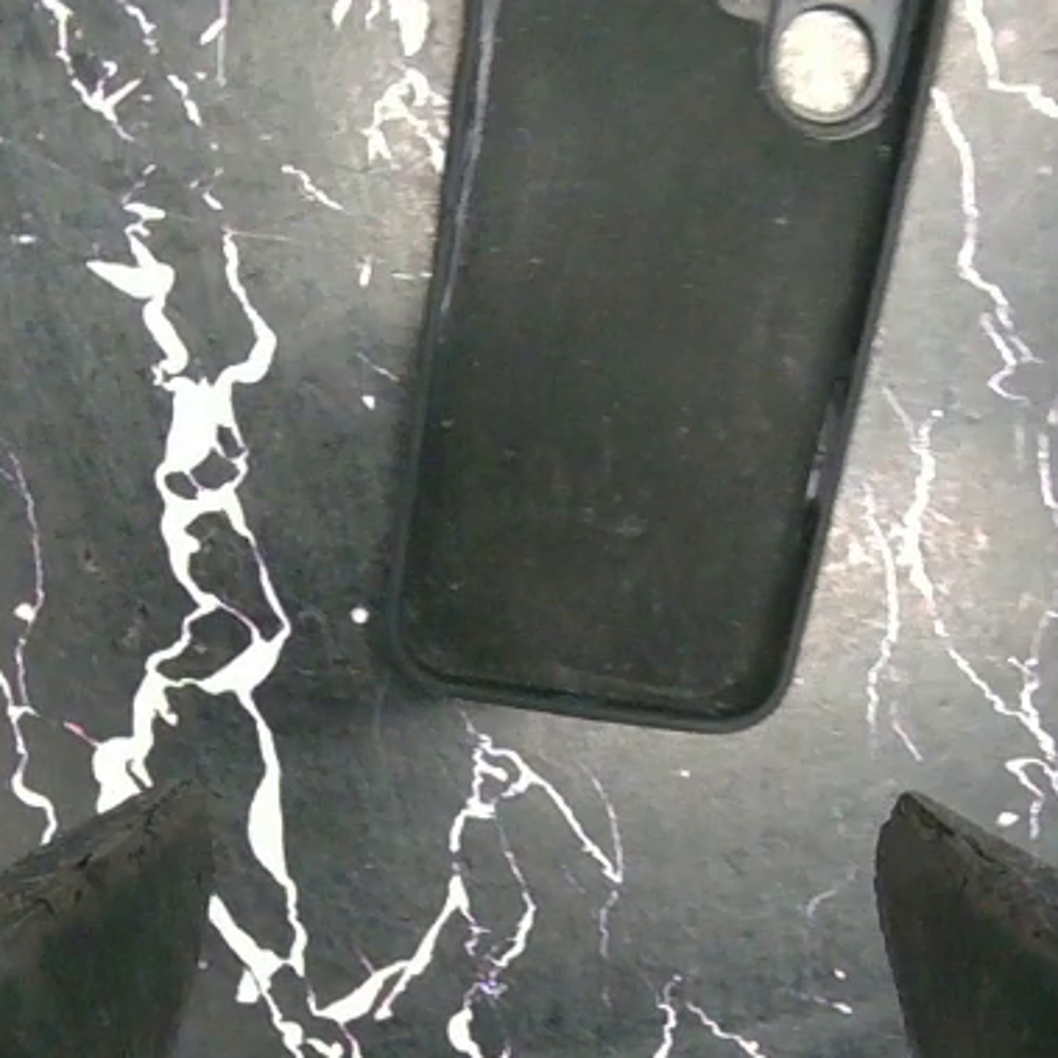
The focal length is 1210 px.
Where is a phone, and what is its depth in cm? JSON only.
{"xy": [682, 118], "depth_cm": 20.2}
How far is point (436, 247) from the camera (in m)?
0.21
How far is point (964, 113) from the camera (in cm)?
20.5
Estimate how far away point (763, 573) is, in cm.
22.7
